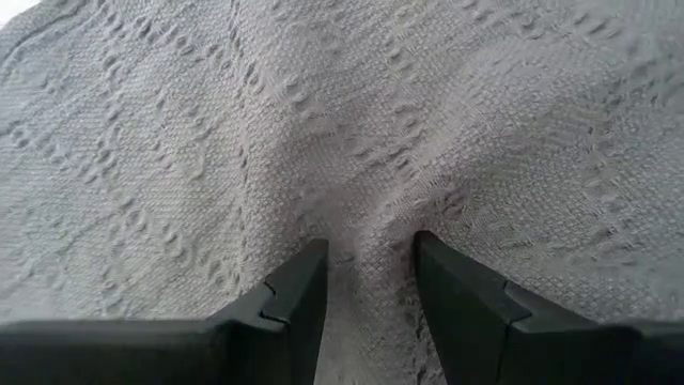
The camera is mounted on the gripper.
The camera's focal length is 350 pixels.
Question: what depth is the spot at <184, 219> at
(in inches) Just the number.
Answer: 4.7

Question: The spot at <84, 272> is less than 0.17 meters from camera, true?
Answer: Yes

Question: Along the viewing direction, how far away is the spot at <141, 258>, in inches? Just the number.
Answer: 4.7

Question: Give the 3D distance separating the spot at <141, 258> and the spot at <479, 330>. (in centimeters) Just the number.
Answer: 10.9

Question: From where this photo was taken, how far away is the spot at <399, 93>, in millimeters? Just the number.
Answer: 113

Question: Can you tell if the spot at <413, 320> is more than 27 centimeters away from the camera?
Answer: No

